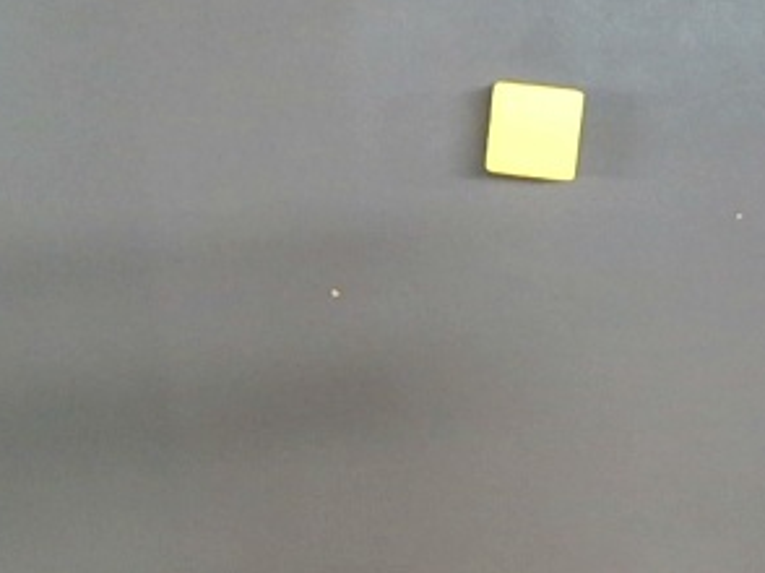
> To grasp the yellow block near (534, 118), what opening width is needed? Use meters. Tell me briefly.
A grasp on the yellow block near (534, 118) requires a jaw opening of about 0.049 meters.
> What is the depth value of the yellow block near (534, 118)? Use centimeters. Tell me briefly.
Looking through the camera, the yellow block near (534, 118) is about 55.4 centimeters away.
